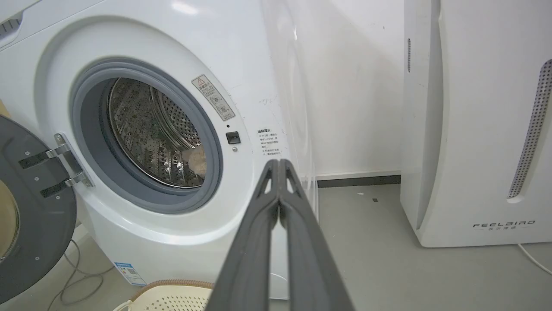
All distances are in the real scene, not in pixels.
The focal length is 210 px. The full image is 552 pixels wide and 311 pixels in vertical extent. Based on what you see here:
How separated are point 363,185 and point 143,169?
0.836 metres

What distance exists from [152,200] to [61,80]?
0.992ft

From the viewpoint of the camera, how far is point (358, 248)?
0.663m

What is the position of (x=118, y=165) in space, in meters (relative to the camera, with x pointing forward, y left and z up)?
(0.525, 0.392, -0.031)

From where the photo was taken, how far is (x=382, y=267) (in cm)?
59.1

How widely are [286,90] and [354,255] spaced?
0.560 m

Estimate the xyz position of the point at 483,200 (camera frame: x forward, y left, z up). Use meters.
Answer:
(0.484, -0.497, -0.114)

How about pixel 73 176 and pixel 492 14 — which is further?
pixel 73 176

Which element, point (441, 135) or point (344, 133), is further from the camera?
point (344, 133)

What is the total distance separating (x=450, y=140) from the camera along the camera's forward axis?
434mm

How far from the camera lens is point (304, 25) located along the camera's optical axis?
2.342ft

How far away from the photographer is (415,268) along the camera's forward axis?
22.24 inches

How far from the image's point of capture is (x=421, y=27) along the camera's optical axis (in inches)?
16.69

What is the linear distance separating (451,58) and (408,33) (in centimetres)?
16.4

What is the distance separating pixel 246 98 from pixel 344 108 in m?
0.586

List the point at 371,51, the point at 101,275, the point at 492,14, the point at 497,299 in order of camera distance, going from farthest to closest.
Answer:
1. the point at 101,275
2. the point at 371,51
3. the point at 497,299
4. the point at 492,14

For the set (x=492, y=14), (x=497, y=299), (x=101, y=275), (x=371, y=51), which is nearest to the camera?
(x=492, y=14)

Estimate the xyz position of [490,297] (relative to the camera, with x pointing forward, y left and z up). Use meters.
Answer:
(0.458, -0.504, -0.338)

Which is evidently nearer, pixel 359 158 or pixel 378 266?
pixel 378 266

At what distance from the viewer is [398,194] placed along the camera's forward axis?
0.830m

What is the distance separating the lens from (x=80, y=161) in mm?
478

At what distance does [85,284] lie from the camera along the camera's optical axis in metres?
0.753

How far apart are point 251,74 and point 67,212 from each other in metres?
0.539
